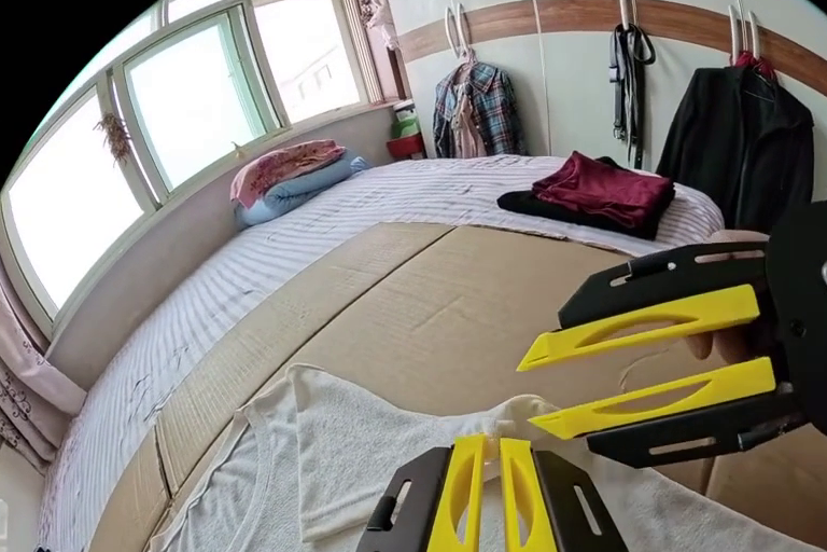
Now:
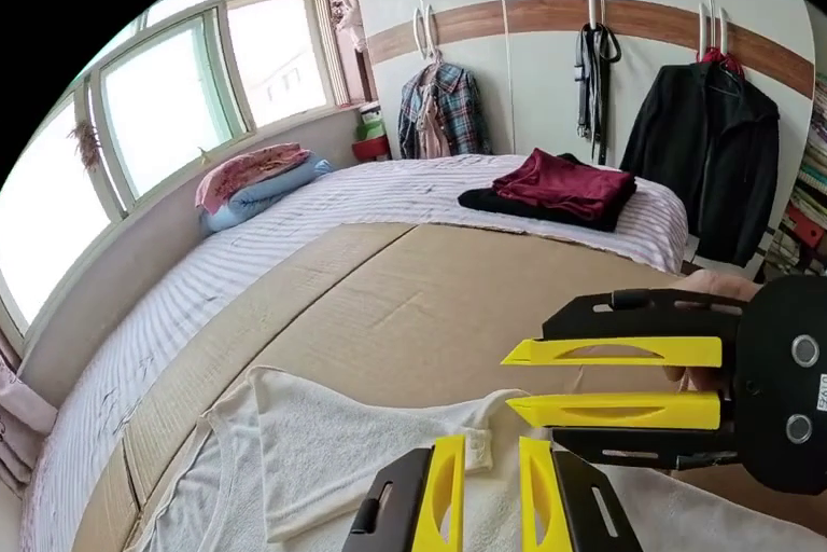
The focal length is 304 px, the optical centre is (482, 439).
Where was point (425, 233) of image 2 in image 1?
[465, 235]
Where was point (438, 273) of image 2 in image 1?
[479, 277]
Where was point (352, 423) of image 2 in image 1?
[391, 429]
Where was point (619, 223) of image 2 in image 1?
[659, 231]
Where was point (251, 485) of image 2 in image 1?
[289, 482]
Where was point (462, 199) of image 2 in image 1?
[501, 202]
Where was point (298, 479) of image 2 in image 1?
[333, 481]
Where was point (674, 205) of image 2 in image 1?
[712, 213]
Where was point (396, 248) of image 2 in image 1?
[436, 250]
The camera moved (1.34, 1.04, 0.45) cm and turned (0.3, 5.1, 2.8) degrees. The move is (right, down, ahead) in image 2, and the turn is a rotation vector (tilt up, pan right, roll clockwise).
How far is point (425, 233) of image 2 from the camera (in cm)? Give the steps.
Same point in image 1: (465, 235)
Lens distortion: too large to triangulate
Depth ≈ 55.0 cm
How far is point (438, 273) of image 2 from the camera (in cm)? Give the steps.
Same point in image 1: (479, 277)
Lens distortion: too large to triangulate
Depth ≈ 45.0 cm
